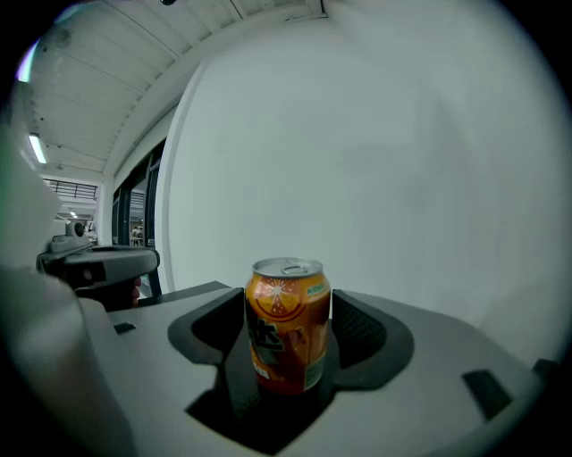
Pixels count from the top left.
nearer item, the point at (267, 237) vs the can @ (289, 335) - The can @ (289, 335).
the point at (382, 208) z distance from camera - 25.7 centimeters.
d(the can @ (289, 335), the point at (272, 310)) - 2.3 centimeters.
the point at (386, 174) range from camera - 25.3 centimeters.
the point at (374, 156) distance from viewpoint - 26.1 centimeters.
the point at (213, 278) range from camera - 39.2 centimeters.
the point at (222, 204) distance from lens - 38.6 centimeters.
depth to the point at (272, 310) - 8.2 centimeters.
